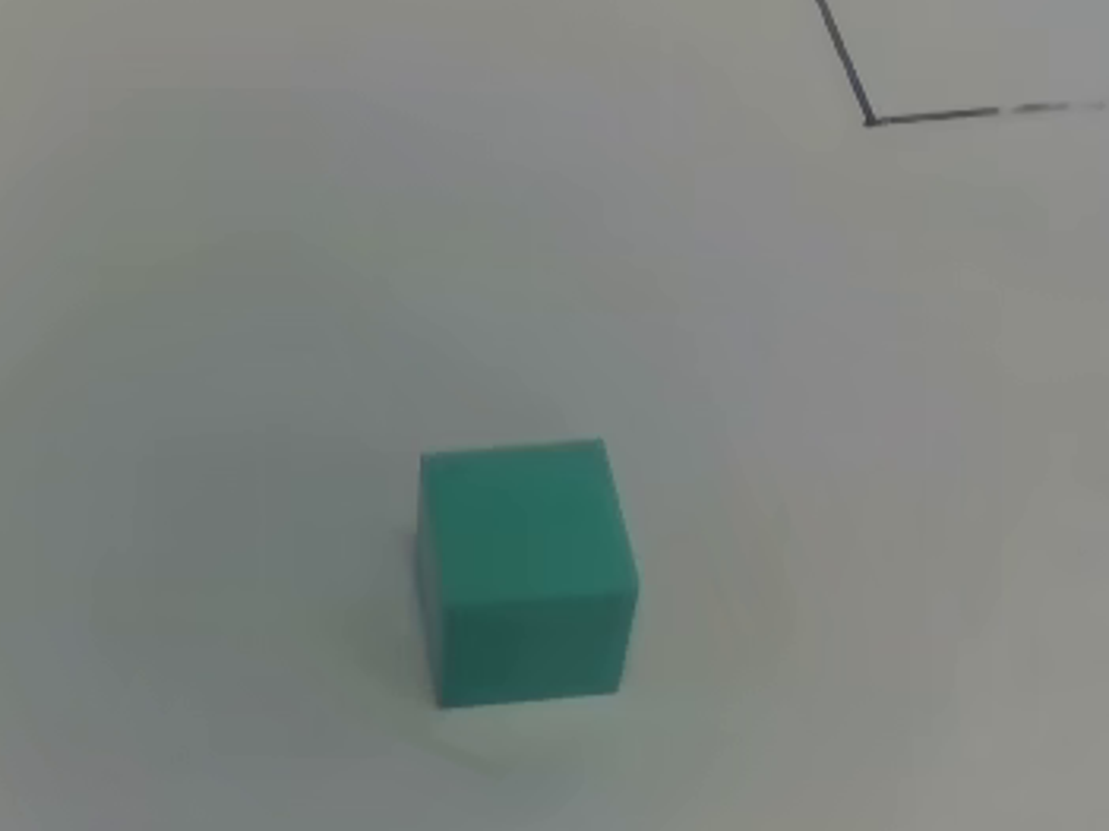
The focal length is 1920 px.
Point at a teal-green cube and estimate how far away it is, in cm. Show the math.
Position in the image: (526, 560)
Endpoints: (515, 450), (538, 698)
Size in the image = √((538 − 515)² + (698 − 450)²) = 249 px
Physical size ≈ 5.5 cm
Distance from the camera = focal length × physical size / size in the image = 1920 × 5.5 / 249 = 42.4 cm
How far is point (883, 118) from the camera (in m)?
0.530
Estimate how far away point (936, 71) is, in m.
0.540
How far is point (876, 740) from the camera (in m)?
0.417
